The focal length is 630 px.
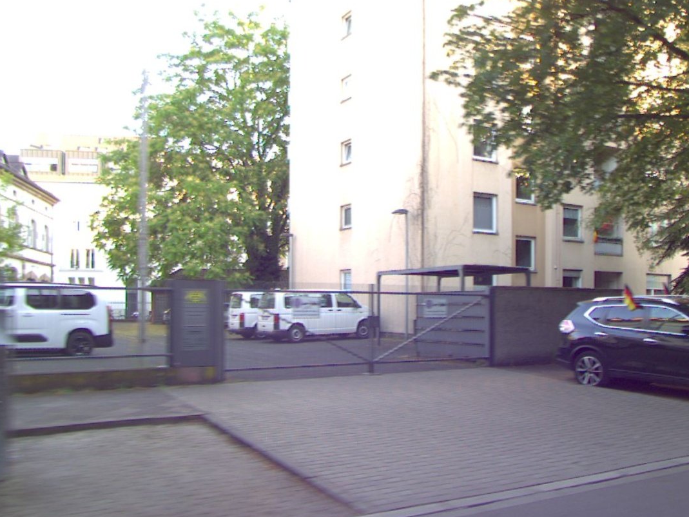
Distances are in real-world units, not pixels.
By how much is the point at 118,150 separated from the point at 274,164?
10.6m

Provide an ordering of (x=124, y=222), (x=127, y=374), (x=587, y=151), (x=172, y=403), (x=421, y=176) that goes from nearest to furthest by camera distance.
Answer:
1. (x=172, y=403)
2. (x=127, y=374)
3. (x=587, y=151)
4. (x=421, y=176)
5. (x=124, y=222)

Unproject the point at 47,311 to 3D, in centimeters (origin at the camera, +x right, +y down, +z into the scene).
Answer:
(-721, 124, 1522)

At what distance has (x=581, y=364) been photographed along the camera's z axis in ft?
39.9

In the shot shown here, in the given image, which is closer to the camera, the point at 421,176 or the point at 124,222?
the point at 421,176

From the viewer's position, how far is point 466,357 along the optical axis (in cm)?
1495

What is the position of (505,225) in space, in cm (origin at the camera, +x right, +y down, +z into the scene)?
(663, -130, 2637)

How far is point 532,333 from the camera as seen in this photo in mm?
15185

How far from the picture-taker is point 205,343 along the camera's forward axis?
35.8ft

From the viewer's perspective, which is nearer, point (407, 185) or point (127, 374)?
point (127, 374)

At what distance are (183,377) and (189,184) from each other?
2285cm

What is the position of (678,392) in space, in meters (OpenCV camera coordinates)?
(5.71, 2.20, 10.85)

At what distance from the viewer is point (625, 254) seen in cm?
3045

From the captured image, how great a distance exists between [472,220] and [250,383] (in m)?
17.1

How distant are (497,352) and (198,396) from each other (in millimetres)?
7839

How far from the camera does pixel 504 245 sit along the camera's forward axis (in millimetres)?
26324

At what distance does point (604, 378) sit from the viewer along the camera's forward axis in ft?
40.8

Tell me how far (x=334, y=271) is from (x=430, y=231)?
6255mm

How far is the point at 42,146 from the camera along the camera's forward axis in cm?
6276

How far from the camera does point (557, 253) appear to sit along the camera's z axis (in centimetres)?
2791

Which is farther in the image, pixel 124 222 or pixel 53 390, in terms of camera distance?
pixel 124 222

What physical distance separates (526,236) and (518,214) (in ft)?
5.15

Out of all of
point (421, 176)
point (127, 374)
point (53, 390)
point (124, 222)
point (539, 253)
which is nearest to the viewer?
point (53, 390)
